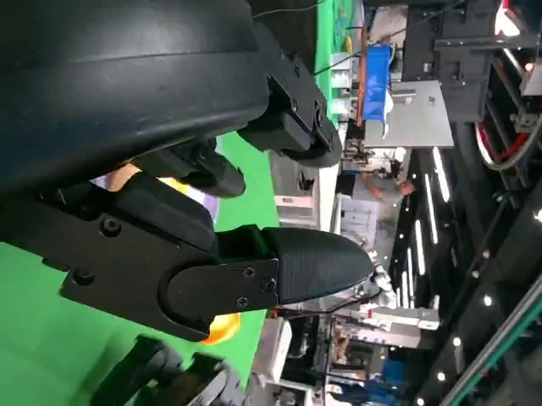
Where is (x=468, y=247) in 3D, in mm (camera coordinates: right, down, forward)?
(3067, 688, 5260)

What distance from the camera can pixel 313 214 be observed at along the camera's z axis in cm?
150.0

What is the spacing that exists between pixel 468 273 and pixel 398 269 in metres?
1.255

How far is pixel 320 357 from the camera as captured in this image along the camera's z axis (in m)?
2.998

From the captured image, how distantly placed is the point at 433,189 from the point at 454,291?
1.749 m

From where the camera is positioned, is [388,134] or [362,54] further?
[388,134]

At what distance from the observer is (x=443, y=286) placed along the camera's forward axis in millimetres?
5650

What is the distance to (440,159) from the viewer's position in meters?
5.645

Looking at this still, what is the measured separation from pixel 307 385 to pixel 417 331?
322.4 centimetres

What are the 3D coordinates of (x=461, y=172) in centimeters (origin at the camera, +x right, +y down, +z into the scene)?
(303.0, -51.3, 538.9)

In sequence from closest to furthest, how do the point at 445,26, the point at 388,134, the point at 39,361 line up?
the point at 39,361 → the point at 388,134 → the point at 445,26

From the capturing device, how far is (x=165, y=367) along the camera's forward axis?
0.839 ft

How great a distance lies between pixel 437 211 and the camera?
222.43 inches

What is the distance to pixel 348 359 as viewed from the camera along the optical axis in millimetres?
3162

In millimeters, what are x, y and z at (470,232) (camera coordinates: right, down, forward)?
(3101, 446, 5271)

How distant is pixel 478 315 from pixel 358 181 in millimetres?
2538

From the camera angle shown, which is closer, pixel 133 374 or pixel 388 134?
pixel 133 374

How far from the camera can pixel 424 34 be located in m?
2.187

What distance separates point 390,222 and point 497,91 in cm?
261.3

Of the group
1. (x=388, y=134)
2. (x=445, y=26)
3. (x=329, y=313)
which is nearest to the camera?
(x=388, y=134)

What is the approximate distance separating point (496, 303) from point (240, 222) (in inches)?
191.61

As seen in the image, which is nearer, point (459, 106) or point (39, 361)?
point (39, 361)

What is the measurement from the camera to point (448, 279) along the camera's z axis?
18.538ft
